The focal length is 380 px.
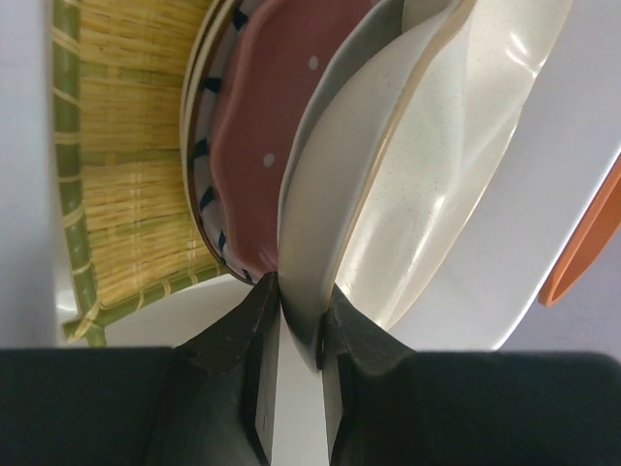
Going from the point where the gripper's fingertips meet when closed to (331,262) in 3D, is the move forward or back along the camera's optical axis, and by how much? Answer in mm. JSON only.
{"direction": "back", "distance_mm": 45}

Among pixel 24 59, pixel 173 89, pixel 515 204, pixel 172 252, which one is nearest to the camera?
pixel 24 59

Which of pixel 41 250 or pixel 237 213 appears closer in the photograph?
pixel 41 250

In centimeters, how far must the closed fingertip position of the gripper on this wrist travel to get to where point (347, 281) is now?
3.4

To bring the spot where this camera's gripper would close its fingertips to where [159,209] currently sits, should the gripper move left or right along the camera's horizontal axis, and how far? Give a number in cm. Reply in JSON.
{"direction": "left", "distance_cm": 7.0}

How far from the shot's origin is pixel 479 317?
0.314 m

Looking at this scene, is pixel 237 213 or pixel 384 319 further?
pixel 384 319

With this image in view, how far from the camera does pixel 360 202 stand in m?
0.098

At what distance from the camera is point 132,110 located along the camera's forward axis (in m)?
0.158

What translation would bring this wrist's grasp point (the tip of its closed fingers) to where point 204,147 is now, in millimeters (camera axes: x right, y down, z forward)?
(-41, -57, 15)

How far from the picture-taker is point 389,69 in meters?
0.095

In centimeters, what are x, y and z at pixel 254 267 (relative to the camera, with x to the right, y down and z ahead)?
(-2.4, 1.5, 18.9)

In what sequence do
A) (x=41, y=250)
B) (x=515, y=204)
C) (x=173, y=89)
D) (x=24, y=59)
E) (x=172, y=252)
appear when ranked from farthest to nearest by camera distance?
(x=515, y=204)
(x=172, y=252)
(x=173, y=89)
(x=41, y=250)
(x=24, y=59)

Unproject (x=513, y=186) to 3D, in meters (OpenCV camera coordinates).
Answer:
(0.167, -0.039, 0.299)

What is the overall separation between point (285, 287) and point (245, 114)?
78mm

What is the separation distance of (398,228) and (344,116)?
0.306 ft

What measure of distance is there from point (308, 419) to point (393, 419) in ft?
0.584

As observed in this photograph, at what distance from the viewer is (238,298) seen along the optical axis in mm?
258

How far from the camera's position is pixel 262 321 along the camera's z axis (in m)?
0.094

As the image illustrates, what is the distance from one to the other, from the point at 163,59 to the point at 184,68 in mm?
11

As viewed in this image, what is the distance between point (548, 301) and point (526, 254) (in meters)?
0.133

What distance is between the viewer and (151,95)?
16.1cm

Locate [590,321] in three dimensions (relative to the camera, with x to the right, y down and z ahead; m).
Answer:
(0.481, 0.142, 0.628)

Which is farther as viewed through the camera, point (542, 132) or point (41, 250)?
point (542, 132)

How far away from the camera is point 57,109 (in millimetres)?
135

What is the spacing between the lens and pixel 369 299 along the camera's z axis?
0.625ft

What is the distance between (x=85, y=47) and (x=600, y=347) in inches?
31.28
